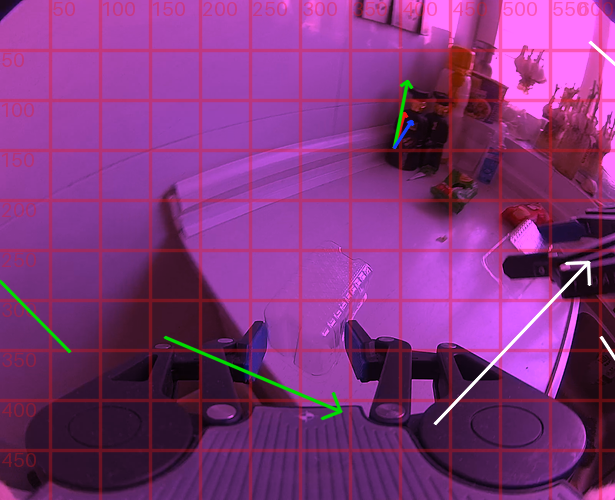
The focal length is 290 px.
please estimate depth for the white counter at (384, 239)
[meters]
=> 0.322
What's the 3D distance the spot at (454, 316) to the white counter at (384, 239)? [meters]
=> 0.120
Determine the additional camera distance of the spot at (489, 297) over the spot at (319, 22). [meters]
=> 0.052
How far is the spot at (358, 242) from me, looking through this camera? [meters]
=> 0.313
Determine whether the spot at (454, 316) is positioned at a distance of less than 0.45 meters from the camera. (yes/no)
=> Yes
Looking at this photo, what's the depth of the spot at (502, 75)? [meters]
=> 0.359
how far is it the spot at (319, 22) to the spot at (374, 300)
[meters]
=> 0.293
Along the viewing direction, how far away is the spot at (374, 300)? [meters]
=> 0.263
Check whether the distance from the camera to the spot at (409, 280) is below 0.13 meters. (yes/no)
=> No
